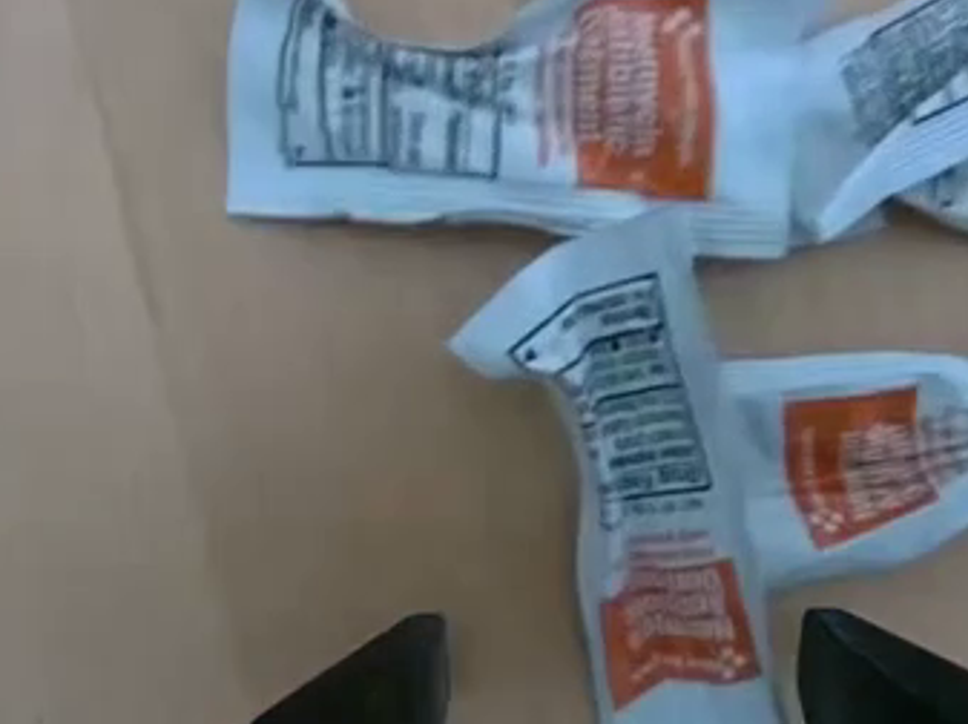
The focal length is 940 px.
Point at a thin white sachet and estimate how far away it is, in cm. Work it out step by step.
Location: (604, 113)
Edges: (228, 112), (788, 112)
Size in pixels = 788 − 228 = 560 px
True size ≈ 6.0 cm
Depth = focal length × true size / size in pixels = 940 × 6.0 / 560 = 10.1 cm
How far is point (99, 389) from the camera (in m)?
0.102
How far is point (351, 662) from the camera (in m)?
0.089
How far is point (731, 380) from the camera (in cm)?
10.5
